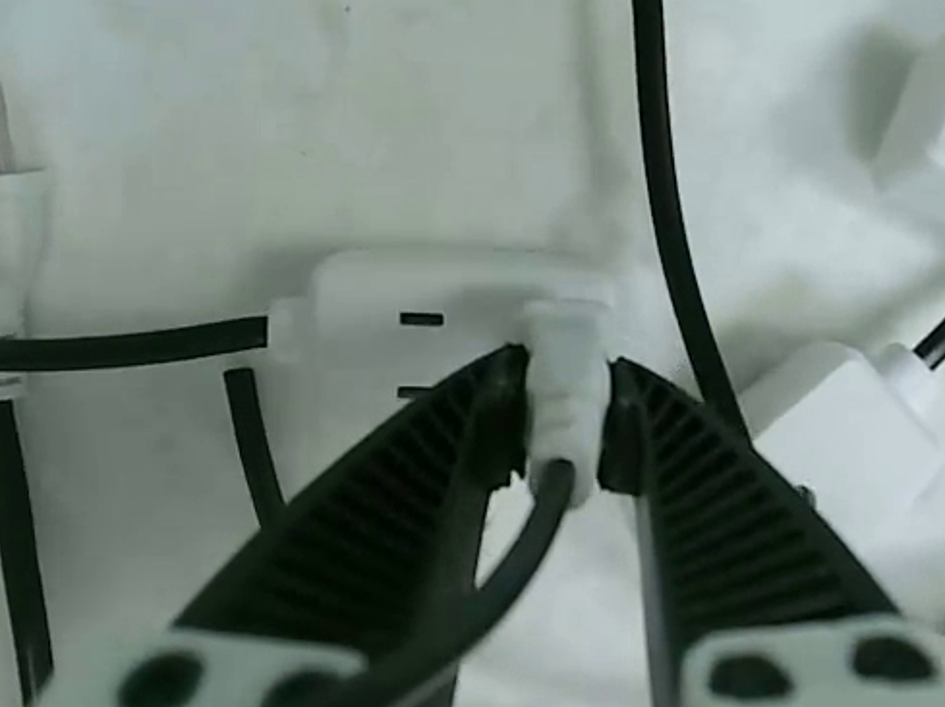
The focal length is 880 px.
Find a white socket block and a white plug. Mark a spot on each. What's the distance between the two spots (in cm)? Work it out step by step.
White socket block: pixel (383, 308), depth ≈ 15.0 cm
White plug: pixel (563, 346), depth ≈ 13.4 cm
Gap in the image plane ≈ 3.1 cm
Depth gap = 15.0 - 13.4 = 1.6 cm
Distance = sqrt(gap in the image plane^2 + depth gap^2) = sqrt(3.1^2 + 1.6^2) = 3.5 cm
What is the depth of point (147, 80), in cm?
15.5
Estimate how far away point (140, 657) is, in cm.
7.3
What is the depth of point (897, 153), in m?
0.146
